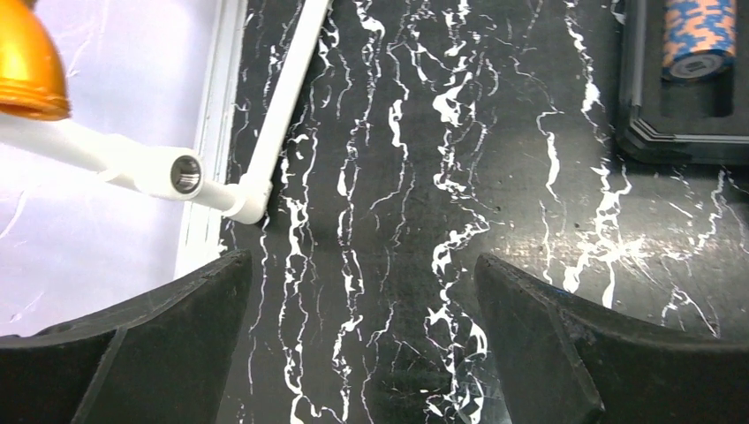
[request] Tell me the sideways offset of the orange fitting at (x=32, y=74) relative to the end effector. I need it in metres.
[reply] left 0.089 m
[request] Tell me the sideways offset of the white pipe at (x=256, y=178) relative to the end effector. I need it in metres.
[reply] left 0.114 m
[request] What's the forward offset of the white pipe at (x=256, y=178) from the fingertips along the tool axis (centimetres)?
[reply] 20.4 cm
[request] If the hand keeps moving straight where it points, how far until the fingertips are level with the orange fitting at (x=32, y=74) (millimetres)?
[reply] 13 mm
